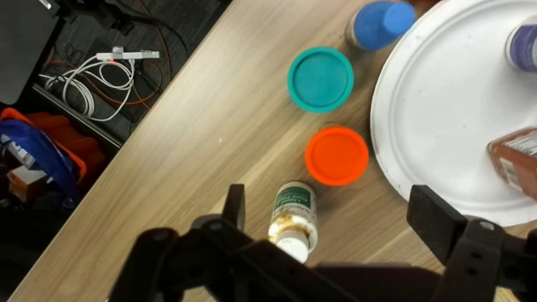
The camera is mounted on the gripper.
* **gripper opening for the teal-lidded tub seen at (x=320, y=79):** 0.050 m
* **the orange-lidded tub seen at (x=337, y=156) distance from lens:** 0.258 m
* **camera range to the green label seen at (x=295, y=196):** 0.286 m
